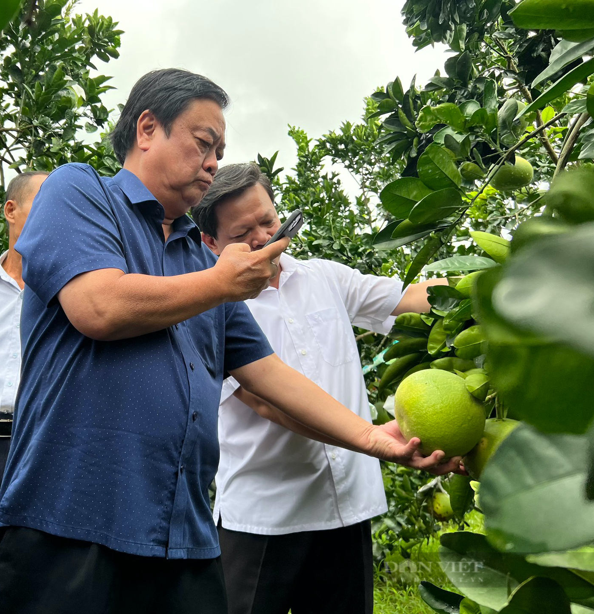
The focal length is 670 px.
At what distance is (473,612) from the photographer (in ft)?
2.17

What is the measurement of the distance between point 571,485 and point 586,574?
21 cm

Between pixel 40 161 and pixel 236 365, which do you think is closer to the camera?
pixel 236 365

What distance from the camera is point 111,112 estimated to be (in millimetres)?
3544

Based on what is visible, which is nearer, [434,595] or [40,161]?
[434,595]

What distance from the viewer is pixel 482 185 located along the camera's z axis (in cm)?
87

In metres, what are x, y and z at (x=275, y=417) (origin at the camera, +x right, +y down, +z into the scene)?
(-0.06, 0.29, 1.79)

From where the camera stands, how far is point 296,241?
378 centimetres

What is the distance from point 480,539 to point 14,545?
905 millimetres

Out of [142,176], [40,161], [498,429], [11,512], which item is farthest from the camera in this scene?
[40,161]

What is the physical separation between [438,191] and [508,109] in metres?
0.32

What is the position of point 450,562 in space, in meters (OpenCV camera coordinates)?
(0.12, 0.20, 0.52)

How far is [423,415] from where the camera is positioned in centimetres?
86

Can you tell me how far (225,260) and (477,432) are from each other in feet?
2.15

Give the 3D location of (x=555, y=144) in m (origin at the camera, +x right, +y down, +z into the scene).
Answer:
(0.85, -0.53, 2.21)

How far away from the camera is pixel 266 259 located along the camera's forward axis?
54.1 inches

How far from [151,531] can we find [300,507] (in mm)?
704

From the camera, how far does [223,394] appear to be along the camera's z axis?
6.25ft

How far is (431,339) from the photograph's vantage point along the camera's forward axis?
1014mm

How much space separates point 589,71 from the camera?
50 centimetres

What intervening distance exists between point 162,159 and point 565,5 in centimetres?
117

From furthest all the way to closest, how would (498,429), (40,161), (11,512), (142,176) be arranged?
(40,161)
(142,176)
(11,512)
(498,429)

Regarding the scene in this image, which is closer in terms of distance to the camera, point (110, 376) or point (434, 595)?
point (434, 595)
